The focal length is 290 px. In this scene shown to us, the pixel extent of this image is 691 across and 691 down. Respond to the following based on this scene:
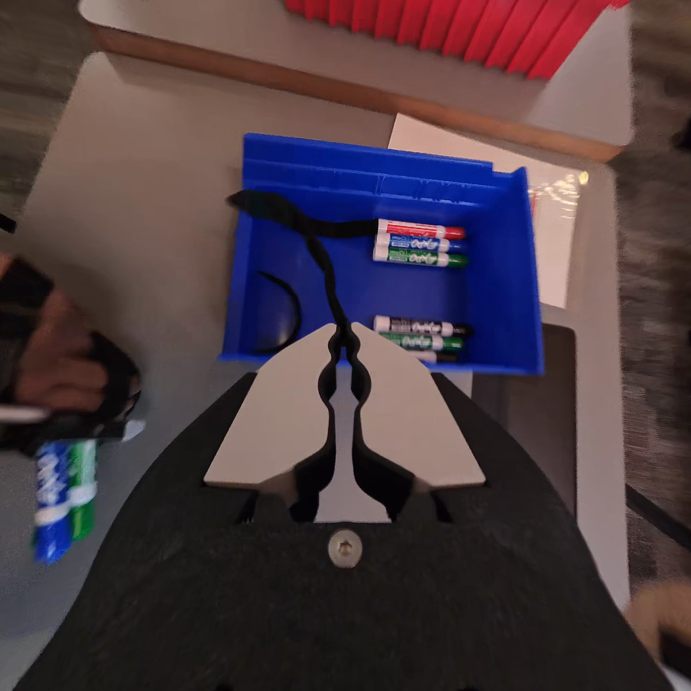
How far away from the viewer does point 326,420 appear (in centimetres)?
7.9

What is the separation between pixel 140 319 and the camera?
0.329 m

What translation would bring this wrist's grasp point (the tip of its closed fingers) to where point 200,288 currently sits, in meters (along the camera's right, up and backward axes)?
(-0.171, 0.059, -0.198)

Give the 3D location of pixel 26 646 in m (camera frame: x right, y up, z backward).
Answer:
(-0.291, -0.274, -0.264)

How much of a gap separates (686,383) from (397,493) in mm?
1828

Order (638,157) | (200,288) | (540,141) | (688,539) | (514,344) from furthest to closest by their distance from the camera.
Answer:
(638,157) → (688,539) → (540,141) → (200,288) → (514,344)

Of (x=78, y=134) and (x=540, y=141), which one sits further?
(x=540, y=141)

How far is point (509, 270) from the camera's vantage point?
11.84 inches

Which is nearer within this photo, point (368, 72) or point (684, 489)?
point (368, 72)

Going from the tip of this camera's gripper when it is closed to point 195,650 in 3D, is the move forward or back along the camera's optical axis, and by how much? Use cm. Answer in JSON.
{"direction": "back", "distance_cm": 10.5}

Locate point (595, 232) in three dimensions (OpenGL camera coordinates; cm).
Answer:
(35.5, 16.0, -41.1)

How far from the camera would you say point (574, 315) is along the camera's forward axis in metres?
0.384

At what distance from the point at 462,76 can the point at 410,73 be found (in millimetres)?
75

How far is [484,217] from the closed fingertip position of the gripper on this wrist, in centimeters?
30.0

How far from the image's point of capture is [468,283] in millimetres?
371

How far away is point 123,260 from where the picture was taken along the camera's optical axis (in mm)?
339

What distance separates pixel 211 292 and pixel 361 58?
376 mm

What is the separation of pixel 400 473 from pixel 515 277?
293 millimetres

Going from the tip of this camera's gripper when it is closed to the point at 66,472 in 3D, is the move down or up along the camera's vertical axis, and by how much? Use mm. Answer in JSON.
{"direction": "down", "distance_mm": 104}

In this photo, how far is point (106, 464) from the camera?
299 mm

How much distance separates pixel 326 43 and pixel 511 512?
21.87 inches

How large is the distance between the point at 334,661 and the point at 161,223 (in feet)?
1.405

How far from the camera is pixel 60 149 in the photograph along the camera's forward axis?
356mm

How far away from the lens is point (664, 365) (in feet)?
4.010

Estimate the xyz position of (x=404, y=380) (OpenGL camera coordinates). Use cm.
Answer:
(1.9, -1.1, -9.3)

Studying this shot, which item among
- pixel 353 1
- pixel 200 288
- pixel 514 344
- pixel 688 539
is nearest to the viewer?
pixel 514 344

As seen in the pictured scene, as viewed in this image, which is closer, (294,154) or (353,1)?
(294,154)
